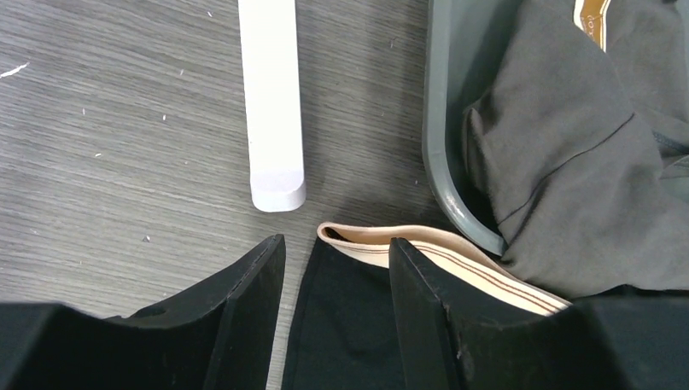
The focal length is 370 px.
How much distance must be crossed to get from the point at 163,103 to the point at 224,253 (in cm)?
9.4

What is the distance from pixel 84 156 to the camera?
0.21 m

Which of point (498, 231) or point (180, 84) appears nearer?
point (498, 231)

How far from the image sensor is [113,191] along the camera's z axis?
21.0 cm

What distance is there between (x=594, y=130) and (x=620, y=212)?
40 millimetres

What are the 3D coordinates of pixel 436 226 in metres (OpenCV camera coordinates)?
(0.058, 0.020, 0.233)

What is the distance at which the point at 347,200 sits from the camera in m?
0.23

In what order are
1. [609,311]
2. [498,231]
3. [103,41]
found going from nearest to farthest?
[609,311] < [498,231] < [103,41]

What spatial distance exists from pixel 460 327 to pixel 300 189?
0.14m

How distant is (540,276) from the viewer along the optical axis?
0.17 m

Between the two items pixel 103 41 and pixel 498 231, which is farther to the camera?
pixel 103 41

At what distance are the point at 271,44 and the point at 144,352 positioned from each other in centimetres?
17.7

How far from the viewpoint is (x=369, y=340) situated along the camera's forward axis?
0.23 m

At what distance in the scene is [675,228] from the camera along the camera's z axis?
16.9 centimetres

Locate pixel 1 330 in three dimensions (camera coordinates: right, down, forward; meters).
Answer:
(-0.030, 0.012, 0.032)

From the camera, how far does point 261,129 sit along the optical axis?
197 mm

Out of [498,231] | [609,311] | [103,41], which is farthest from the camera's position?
[103,41]

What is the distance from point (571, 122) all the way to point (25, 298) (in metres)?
0.31

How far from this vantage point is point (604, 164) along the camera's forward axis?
0.17m

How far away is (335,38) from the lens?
21.7cm

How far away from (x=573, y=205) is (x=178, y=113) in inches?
8.22

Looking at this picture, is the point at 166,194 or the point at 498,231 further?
the point at 166,194

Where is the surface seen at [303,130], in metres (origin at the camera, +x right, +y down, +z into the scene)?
(-0.024, -0.038, 0.220)
